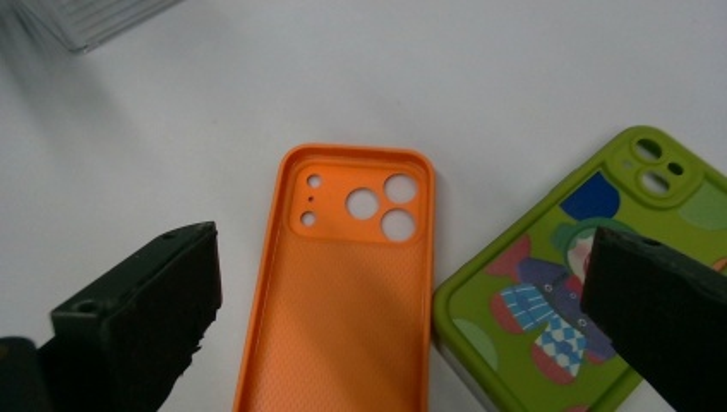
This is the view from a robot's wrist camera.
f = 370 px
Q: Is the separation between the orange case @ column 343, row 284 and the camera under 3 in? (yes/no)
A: No.
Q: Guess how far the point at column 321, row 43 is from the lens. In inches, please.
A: 9.1 in.
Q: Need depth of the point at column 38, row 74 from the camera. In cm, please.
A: I'd say 23.4 cm.
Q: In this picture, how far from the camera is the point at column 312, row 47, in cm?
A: That's 23.1 cm.
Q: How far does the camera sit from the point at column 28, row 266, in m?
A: That's 0.184 m.
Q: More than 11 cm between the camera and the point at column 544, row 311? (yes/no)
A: Yes.
